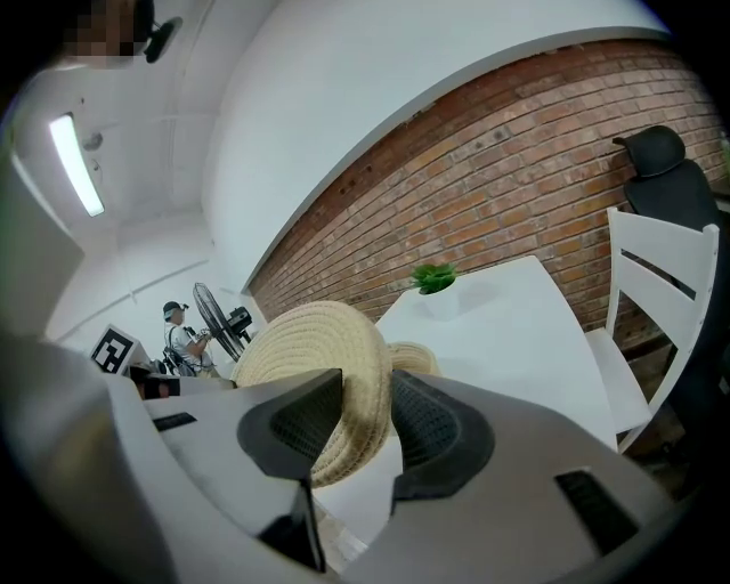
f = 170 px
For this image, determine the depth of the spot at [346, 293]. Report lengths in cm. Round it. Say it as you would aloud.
one hundred seventeen centimetres

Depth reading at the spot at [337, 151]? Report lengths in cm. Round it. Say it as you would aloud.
sixty-four centimetres

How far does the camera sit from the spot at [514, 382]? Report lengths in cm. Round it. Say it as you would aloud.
nineteen centimetres

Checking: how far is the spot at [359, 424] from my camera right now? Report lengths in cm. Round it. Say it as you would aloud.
ten centimetres

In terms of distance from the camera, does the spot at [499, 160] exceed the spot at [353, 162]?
no

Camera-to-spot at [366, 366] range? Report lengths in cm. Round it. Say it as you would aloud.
eleven centimetres

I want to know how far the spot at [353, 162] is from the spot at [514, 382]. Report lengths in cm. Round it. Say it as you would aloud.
ninety-three centimetres

